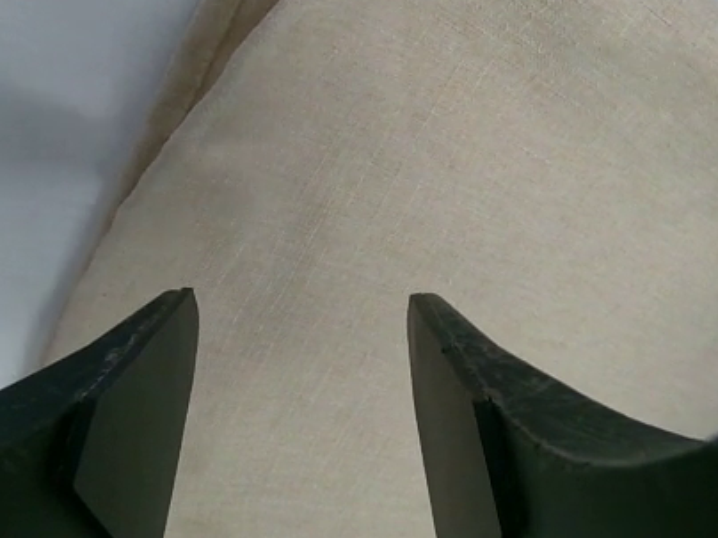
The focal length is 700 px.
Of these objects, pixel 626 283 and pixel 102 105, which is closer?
pixel 102 105

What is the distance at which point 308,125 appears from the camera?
187mm

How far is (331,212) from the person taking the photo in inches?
7.99

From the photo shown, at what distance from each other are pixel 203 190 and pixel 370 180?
0.050 meters

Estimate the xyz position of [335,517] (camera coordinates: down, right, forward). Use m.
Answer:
(0.093, -0.009, 0.266)

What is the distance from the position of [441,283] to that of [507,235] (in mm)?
28

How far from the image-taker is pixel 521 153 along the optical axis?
0.732 ft

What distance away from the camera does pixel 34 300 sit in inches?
6.94

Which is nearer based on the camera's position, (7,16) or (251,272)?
(7,16)

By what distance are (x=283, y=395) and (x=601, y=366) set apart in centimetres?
14.3

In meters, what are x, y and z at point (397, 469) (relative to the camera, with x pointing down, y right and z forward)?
(0.075, 0.014, 0.267)

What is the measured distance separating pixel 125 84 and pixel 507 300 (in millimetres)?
153

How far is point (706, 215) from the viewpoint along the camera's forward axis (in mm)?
280

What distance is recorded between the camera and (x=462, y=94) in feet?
0.664

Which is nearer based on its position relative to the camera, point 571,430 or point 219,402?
point 571,430

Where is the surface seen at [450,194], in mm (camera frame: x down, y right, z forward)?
(-24, 28, 218)

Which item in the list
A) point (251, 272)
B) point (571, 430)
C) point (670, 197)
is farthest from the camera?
point (670, 197)

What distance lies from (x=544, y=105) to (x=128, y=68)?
12.7cm

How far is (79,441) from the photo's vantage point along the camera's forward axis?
0.076 m

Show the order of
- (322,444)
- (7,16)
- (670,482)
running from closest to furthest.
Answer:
(670,482) < (7,16) < (322,444)

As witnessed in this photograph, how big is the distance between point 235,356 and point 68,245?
6.2 centimetres

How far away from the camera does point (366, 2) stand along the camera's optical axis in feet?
0.581

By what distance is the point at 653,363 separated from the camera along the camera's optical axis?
31.2 cm
